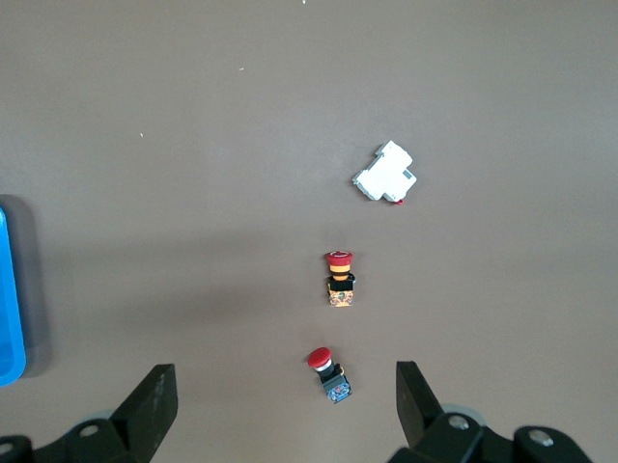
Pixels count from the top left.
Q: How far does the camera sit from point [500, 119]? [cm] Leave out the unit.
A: 56
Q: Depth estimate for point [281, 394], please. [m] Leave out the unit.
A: 0.58
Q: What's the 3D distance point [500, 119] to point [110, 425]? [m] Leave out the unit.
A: 0.62
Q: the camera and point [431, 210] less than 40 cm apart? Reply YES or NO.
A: NO
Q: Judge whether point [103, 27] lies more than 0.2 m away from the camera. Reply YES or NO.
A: YES
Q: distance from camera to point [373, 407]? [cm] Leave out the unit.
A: 60
